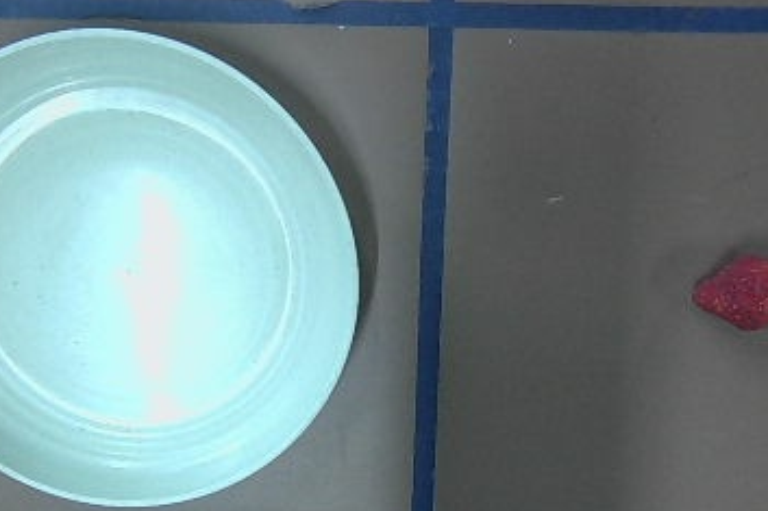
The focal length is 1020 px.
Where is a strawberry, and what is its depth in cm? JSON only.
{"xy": [747, 292], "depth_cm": 41.2}
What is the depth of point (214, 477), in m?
0.439
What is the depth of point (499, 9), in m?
0.407
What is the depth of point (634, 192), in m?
0.427
